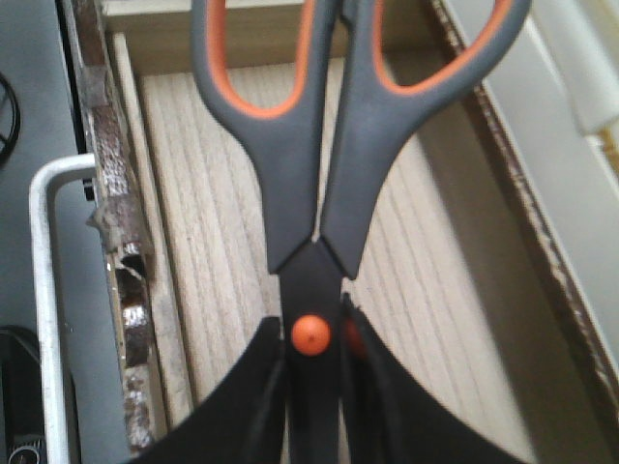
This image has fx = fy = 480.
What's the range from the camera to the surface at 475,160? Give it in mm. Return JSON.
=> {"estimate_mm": 312}
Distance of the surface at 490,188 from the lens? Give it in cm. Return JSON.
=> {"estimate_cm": 30.6}
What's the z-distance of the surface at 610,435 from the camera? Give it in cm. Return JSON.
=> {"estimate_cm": 17.6}
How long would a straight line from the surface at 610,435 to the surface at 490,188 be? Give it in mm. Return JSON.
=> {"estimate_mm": 164}
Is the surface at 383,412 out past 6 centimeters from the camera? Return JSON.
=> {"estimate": true}
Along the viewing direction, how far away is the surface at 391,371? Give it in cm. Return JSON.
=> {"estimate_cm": 8.5}
